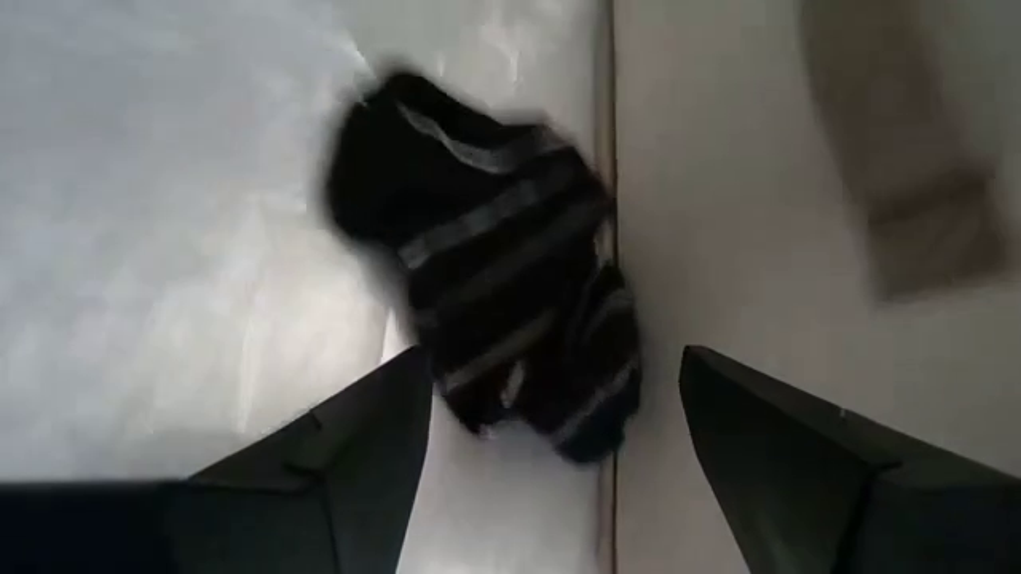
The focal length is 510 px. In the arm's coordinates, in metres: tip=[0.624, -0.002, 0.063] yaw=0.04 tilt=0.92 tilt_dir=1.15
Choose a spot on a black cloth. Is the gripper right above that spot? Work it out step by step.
Black cloth: at (530, 335)
Spot straight below the gripper: (426, 425)
Gap right in the image ~ 0.026 m
Gap up in the image ~ 0.029 m
Image right, in the arm's axes = (cos(yaw), sin(yaw)) = (cos(0.04), sin(0.04)) = (0.999, 0.040)
Image up, in the arm's axes = (-sin(yaw), cos(yaw)) = (-0.040, 0.999)
Move = gap right * image right + gap up * image up = 0.026 * (0.999, 0.040) + 0.029 * (-0.040, 0.999) = (0.025, 0.030) m
Target = tip + move = (0.624, -0.002) + (0.025, 0.030) = (0.649, 0.028) m
Length of the move = sqrt(0.025**2 + 0.030**2) = 0.039 m
Lined up (within 0.02 m)? 0.039 >= 0.02, so no
